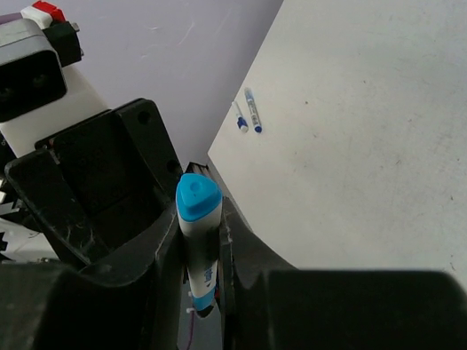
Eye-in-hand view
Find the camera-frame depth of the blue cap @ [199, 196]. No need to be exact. Roughly 0.10 metres.
